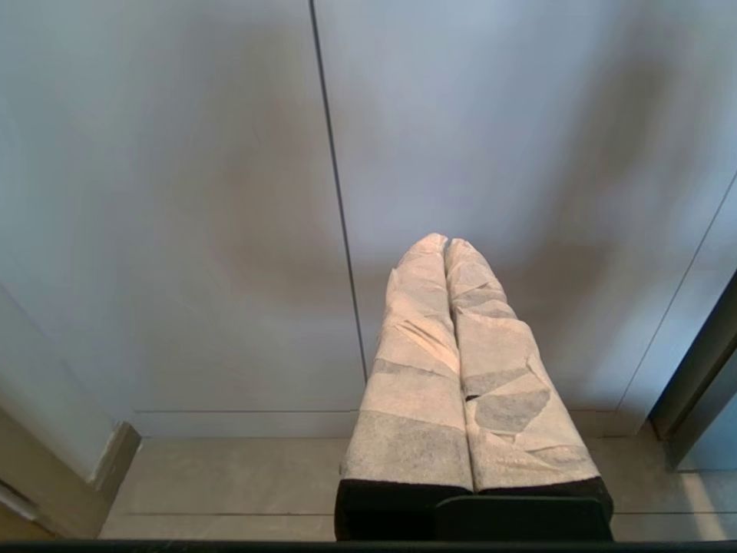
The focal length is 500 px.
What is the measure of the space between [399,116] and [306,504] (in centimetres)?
71.7

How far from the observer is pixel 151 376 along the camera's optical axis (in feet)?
2.783

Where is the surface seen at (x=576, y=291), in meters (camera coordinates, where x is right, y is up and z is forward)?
(0.291, -0.021, 0.685)

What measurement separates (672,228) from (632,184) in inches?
3.81

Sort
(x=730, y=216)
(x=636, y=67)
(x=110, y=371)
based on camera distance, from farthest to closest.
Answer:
1. (x=110, y=371)
2. (x=730, y=216)
3. (x=636, y=67)

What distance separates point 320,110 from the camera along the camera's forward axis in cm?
51.2

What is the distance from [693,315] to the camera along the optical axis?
0.711 metres

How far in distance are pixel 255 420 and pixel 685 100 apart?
839mm

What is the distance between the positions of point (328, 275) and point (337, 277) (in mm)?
13

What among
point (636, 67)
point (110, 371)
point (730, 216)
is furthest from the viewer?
point (110, 371)

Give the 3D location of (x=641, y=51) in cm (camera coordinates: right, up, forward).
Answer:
(25.8, 21.2, 45.8)

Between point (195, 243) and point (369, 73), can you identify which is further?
point (195, 243)

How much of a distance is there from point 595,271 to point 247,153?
1.527 ft

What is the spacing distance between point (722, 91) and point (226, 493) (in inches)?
37.94

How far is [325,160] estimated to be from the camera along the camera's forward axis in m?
0.554

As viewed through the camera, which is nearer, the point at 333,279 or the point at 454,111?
the point at 454,111

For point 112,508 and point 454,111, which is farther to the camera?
point 112,508

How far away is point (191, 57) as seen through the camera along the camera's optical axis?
0.479 metres

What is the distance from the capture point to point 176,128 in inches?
20.94

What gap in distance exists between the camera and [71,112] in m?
0.520

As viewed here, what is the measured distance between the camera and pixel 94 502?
87.2 cm

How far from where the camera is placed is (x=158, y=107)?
51.4cm

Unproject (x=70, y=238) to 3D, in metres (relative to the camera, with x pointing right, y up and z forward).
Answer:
(-0.365, 0.047, 0.636)
